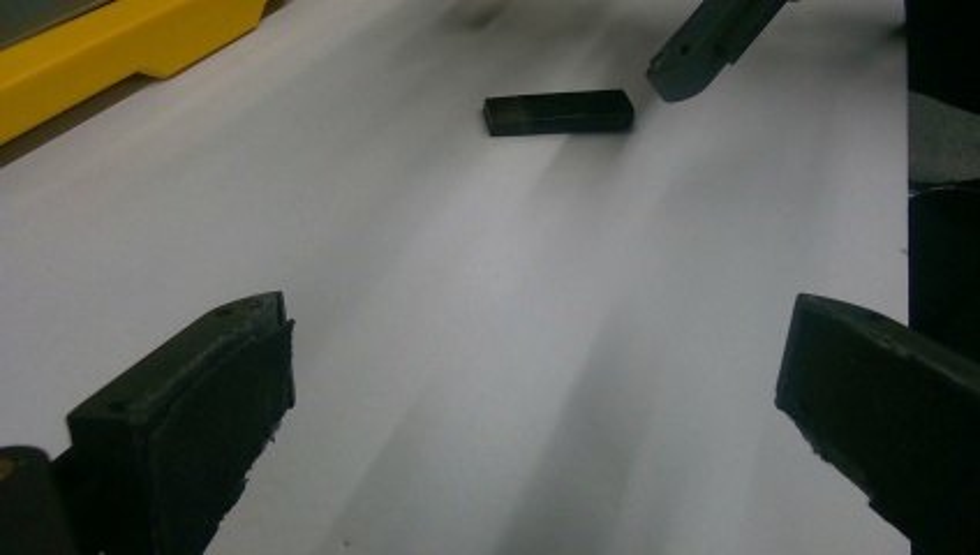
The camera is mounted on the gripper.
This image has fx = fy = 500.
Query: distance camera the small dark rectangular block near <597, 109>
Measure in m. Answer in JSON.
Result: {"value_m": 0.21}
